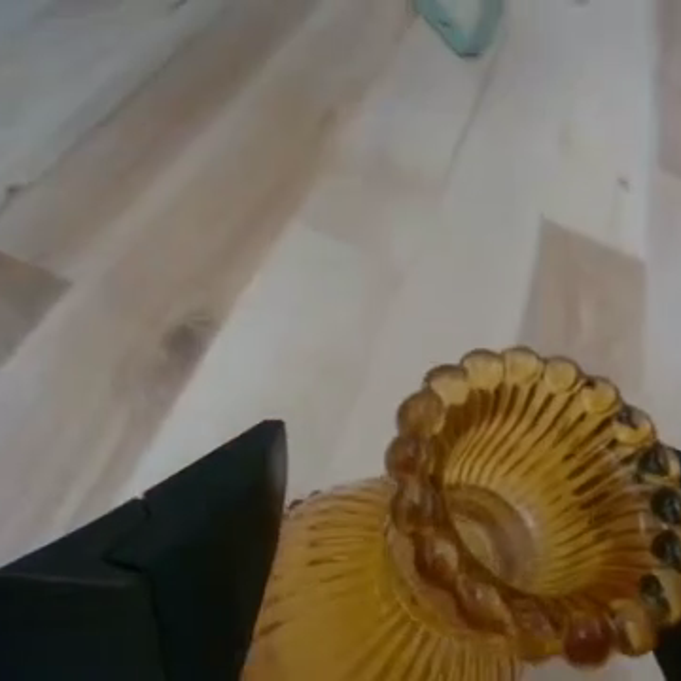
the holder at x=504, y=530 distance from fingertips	2 centimetres
